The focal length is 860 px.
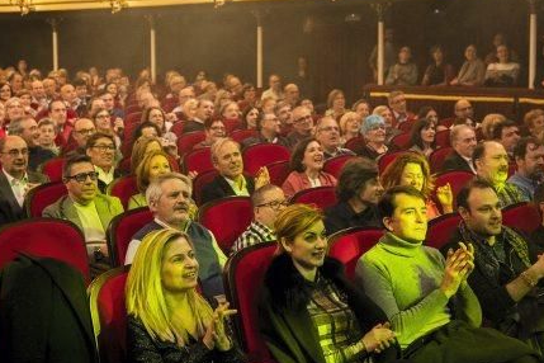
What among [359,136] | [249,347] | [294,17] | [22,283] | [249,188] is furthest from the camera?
[294,17]

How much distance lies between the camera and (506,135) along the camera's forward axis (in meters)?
7.28

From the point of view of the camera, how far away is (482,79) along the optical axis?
43.7 ft

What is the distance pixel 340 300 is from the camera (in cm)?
335

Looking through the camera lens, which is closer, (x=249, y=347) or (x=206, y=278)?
(x=249, y=347)

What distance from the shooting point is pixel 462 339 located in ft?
11.3

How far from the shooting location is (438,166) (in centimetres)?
709

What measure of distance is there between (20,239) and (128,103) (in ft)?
34.2

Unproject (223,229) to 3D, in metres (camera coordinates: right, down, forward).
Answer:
(-0.27, 0.26, 4.76)

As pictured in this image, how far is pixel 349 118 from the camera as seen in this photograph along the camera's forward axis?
854 cm

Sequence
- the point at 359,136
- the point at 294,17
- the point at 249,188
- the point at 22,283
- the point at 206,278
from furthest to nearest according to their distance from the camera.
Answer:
the point at 294,17
the point at 359,136
the point at 249,188
the point at 206,278
the point at 22,283

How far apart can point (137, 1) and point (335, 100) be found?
9226 millimetres

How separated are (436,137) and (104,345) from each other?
22.2ft

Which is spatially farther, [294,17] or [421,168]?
[294,17]

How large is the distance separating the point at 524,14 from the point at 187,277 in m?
12.6

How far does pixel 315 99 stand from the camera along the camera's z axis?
1782 centimetres

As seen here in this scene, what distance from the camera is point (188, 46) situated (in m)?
20.5

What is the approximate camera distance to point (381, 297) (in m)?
3.44

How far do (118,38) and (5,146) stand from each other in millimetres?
16982

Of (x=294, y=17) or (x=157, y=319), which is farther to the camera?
(x=294, y=17)

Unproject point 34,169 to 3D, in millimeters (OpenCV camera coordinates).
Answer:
(-1897, -97, 6835)

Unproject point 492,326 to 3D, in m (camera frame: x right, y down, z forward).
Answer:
(0.95, 0.62, 3.76)

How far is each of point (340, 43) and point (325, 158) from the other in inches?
421
